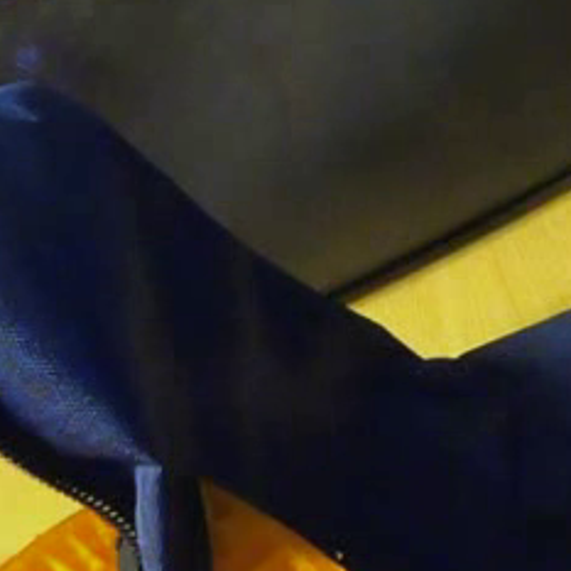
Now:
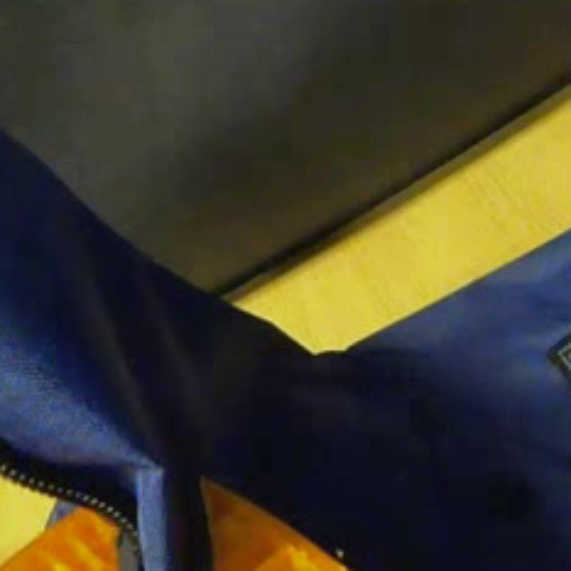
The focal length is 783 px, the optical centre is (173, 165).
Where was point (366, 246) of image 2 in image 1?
[508, 244]
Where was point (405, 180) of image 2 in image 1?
[554, 176]
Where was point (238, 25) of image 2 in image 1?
[373, 12]
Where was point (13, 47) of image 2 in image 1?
[135, 36]
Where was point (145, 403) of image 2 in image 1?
moved
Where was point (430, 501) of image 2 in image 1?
[511, 549]
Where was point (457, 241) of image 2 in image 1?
out of view
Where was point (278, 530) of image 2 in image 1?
on the gripper
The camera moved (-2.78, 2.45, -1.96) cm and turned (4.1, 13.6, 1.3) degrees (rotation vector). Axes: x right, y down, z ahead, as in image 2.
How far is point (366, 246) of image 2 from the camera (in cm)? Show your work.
Same point in image 1: (508, 244)
Lens distortion: too large to triangulate
Depth by eye ≈ 45.0 cm
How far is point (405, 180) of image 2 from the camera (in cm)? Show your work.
Same point in image 1: (554, 176)
Lens distortion: too large to triangulate
Depth by eye ≈ 46.7 cm
